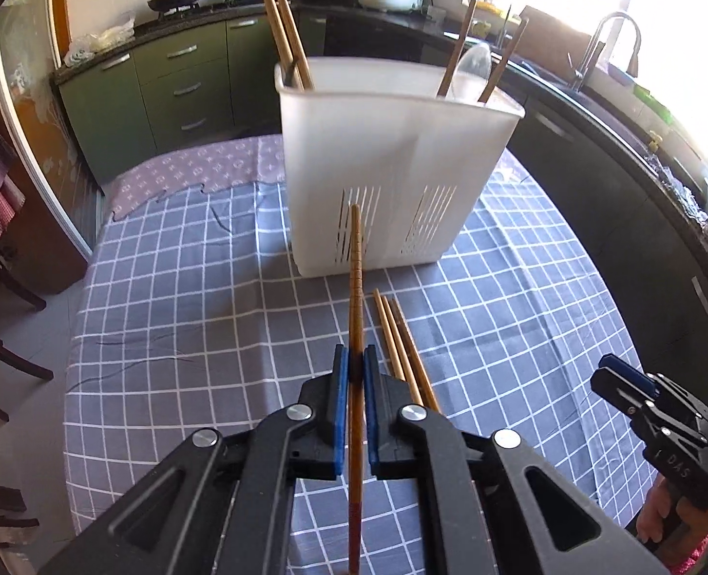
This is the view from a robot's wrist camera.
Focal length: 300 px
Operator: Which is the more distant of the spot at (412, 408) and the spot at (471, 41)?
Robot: the spot at (471, 41)
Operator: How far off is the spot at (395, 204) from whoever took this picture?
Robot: around 188 mm
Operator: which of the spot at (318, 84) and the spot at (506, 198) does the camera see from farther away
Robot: the spot at (506, 198)
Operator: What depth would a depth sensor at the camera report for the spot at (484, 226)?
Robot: around 303 mm
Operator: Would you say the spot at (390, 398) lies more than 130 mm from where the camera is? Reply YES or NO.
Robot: NO
